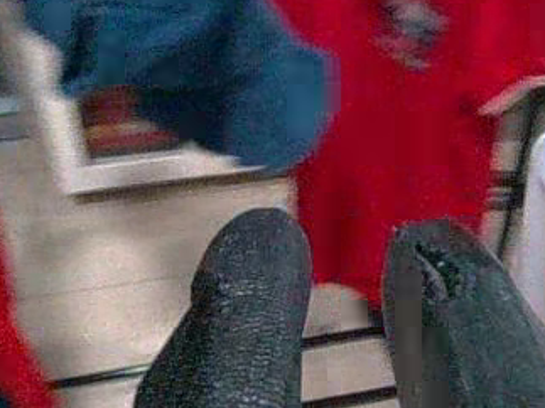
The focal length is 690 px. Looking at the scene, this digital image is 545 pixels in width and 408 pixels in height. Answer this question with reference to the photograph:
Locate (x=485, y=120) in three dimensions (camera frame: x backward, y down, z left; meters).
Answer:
(-0.809, -0.100, -0.255)

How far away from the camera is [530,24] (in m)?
0.715

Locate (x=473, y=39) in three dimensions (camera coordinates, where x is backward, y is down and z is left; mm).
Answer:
(-757, -186, -226)

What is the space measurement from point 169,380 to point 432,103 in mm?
808

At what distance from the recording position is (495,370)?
63mm

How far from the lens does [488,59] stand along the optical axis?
2.464 ft

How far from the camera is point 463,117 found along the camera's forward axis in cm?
81.9

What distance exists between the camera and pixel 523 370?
6.2cm

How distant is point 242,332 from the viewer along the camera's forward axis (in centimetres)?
6.9

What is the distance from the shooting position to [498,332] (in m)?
0.067

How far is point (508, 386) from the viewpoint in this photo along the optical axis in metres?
0.061

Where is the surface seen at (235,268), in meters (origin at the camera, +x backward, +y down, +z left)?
(-0.079, 0.008, 0.004)

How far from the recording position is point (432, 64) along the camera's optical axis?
0.816 metres
